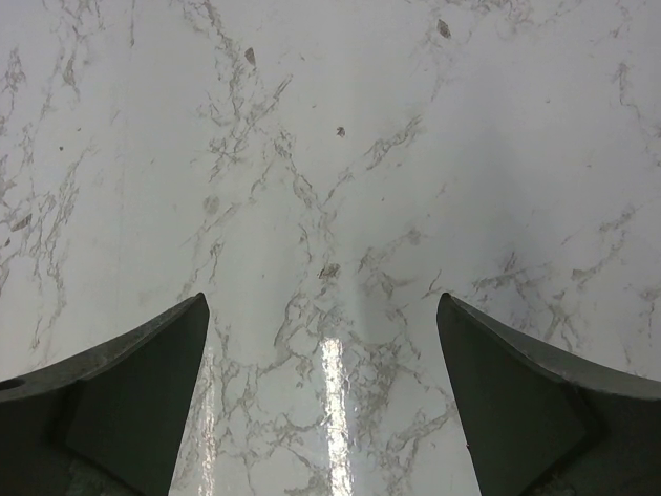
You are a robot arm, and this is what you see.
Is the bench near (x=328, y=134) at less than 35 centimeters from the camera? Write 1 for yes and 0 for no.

1

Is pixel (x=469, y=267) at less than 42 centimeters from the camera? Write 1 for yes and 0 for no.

1

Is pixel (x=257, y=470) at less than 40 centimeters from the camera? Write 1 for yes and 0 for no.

1

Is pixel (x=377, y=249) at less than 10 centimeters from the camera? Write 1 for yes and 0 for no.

0

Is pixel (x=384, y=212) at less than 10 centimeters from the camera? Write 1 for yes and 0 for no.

0

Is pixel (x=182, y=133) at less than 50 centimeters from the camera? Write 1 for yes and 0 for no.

1

